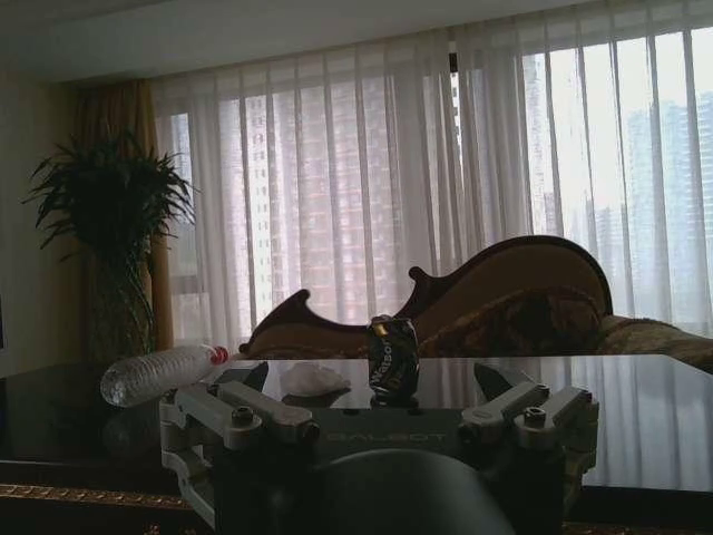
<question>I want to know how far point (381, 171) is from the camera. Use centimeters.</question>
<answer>262.6</answer>
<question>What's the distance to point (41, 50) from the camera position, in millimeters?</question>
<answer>2291</answer>
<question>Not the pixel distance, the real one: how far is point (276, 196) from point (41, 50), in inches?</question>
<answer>56.8</answer>
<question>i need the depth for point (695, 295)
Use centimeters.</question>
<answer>227.4</answer>
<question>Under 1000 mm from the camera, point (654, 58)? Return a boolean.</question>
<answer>False</answer>
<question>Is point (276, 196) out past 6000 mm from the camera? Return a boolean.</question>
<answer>False</answer>
